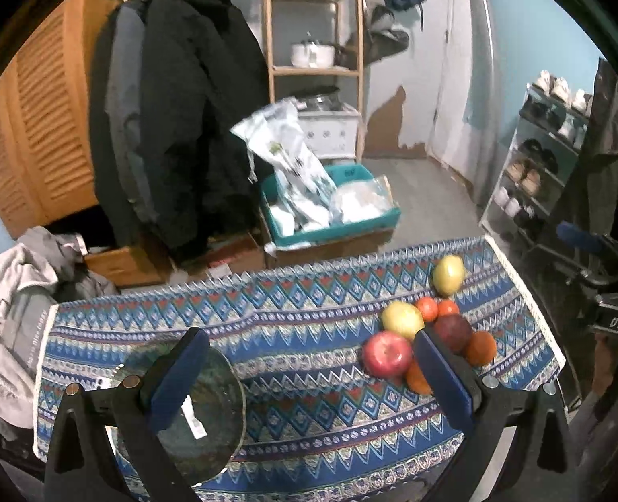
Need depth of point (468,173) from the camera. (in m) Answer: 1.475
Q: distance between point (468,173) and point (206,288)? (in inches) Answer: 72.2
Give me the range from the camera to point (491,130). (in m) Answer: 1.059
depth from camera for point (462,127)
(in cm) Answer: 136.7
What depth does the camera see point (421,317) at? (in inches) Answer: 13.9
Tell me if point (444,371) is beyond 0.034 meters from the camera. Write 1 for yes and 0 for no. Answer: 1
